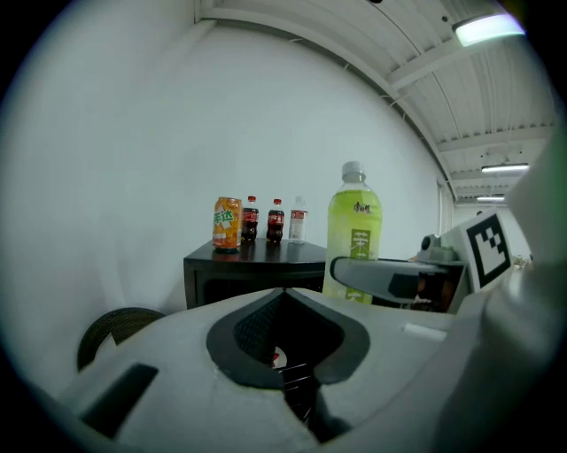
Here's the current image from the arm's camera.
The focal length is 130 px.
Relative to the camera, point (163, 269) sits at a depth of four hundred fifty-four millimetres.
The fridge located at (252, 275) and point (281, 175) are five hundred twenty-eight millimetres apart.
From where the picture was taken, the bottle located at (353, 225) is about one hundred twenty-six millimetres away.
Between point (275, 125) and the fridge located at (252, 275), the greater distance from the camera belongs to point (275, 125).
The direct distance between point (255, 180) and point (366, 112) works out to one thousand two hundred eleven millimetres.
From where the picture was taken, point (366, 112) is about eight hundred eighty-four millimetres away.
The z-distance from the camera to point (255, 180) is five hundred ninety-three millimetres.
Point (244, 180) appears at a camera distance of five hundred seventy-seven millimetres.
